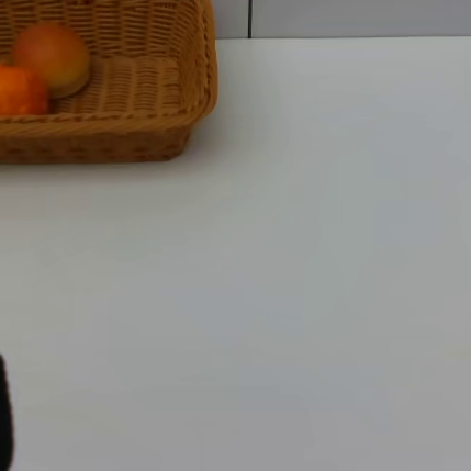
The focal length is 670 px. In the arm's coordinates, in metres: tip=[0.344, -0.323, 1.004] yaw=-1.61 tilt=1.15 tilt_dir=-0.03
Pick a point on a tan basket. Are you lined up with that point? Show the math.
Tan basket: pixel (46, 141)
Going straight down, the gripper lands: below the picture
Gap right in the picture ≈ -0.135 m
Gap up in the picture ≈ 0.327 m
Picture right, in the arm's axes = (cos(yaw), sin(yaw)) = (cos(-1.61), sin(-1.61)) = (-0.039, -0.999)
Picture up, in the arm's axes = (-sin(yaw), cos(yaw)) = (0.999, -0.039)
Move = gap right * picture right + gap up * picture up = -0.135 * (-0.039, -0.999) + 0.327 * (0.999, -0.039) = (0.332, 0.122) m
Target = tip + move = (0.344, -0.323) + (0.332, 0.122) = (0.676, -0.201) m
Distance to move = sqrt(0.332^2 + 0.122^2) = 0.354 m
Lined up (within 0.02 m)? 0.354 >= 0.02, so no
